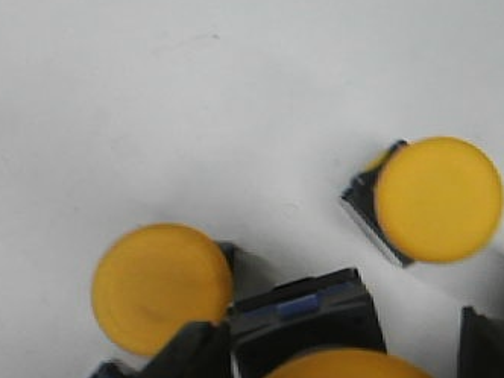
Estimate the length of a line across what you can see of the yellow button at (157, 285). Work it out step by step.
Actual size ≈ 3.8 cm
Edges: (96, 317), (221, 252)
Size in pixels = √((221 - 96)² + (317 - 252)²) = 141 px
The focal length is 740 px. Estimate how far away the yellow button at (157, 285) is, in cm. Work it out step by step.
Depth = focal length × actual size / size in pixels = 740 × 3.8 / 141 = 19.9 cm
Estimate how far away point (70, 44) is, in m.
0.280
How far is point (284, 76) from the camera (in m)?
0.289
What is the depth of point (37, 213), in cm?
27.5
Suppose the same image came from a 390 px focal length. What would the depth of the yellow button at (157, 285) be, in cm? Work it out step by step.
Depth = focal length × actual size / size in pixels = 390 × 3.8 / 141 = 10.5 cm
